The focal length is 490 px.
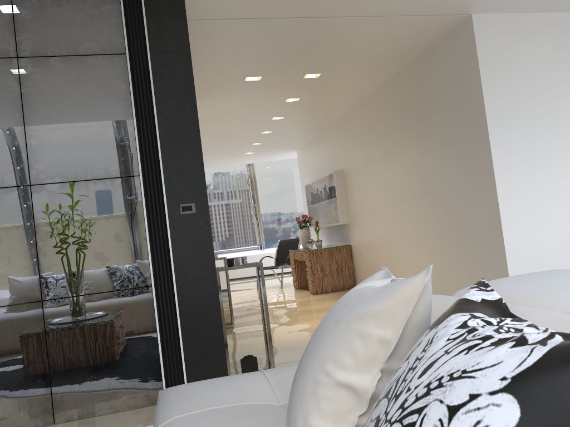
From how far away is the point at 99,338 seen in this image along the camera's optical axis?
10.9 ft

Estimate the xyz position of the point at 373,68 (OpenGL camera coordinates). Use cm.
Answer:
(106, 174, -589)

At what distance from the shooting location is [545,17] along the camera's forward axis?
4.82 metres

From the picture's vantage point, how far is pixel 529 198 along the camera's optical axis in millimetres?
4638

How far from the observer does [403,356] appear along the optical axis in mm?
968

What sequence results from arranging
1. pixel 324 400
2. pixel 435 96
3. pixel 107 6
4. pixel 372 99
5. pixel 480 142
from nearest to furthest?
pixel 324 400 → pixel 107 6 → pixel 480 142 → pixel 435 96 → pixel 372 99

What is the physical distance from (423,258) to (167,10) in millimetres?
4082

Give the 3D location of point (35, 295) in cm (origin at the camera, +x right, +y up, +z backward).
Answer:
(-165, -54, -327)

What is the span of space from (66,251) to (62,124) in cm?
87

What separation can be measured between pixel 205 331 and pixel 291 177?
10.1m

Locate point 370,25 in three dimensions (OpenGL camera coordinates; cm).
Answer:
(80, 176, -462)

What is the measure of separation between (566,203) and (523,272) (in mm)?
824

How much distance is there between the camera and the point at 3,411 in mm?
3177

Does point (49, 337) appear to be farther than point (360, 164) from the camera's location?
No

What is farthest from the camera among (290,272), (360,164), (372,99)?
(290,272)

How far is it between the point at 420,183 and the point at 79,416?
171 inches

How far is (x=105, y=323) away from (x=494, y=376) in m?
3.19

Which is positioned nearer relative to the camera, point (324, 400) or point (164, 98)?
point (324, 400)

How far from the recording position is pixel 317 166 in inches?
385

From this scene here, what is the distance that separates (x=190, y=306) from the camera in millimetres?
3483

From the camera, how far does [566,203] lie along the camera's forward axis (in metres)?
4.73

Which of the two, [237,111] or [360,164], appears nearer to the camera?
[237,111]

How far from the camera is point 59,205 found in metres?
3.34
